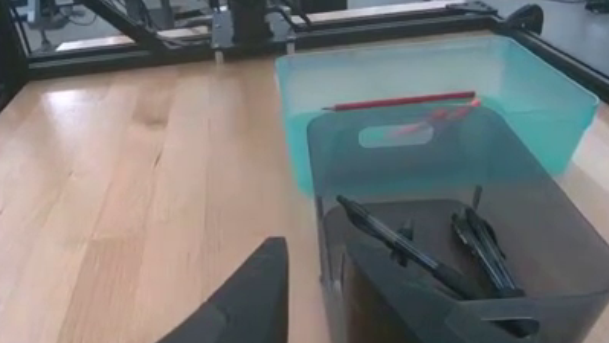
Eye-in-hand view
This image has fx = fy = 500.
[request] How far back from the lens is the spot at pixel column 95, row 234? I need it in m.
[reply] 0.401 m.
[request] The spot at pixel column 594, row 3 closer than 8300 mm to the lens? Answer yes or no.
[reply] Yes.
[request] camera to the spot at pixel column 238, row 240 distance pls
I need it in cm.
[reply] 38.6 cm.
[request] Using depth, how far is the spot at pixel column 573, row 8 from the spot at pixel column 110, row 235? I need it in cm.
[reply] 429.9 cm.
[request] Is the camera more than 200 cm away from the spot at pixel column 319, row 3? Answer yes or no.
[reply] Yes.
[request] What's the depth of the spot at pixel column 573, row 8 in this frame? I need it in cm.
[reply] 387.2 cm.
